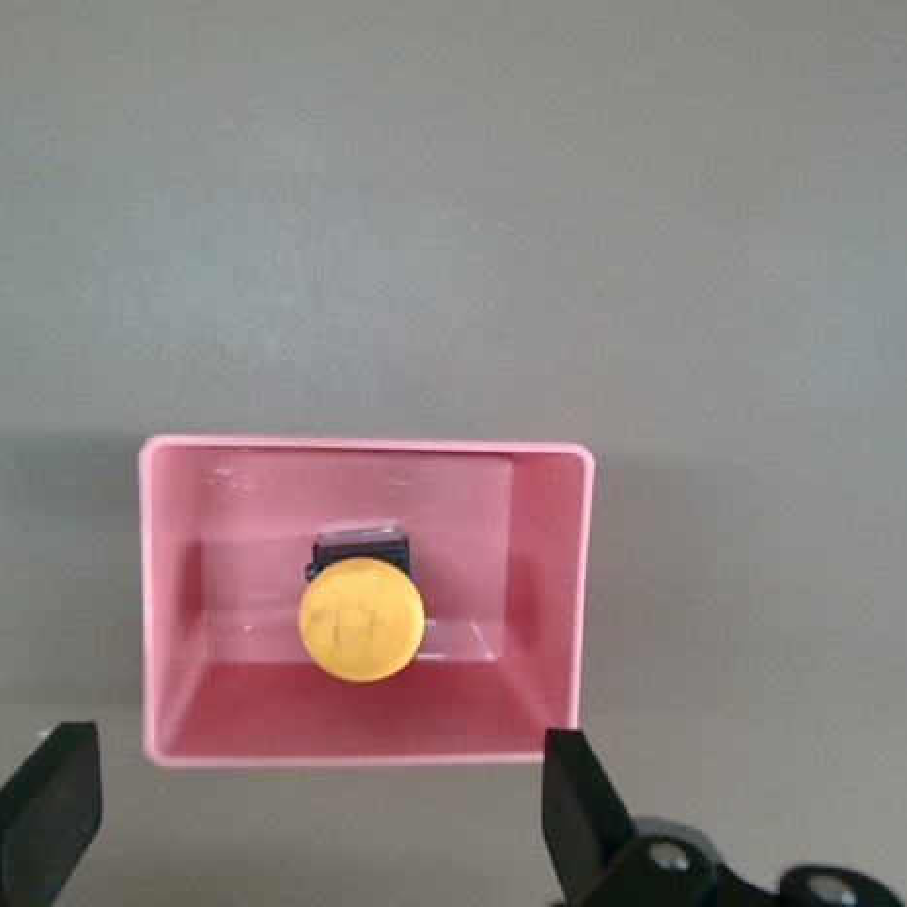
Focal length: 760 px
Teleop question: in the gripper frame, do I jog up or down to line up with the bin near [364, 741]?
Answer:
It's down in the gripper's frame.
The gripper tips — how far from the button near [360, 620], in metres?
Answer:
roughly 0.07 metres
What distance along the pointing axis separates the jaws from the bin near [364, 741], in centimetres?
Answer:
Still 9 centimetres.
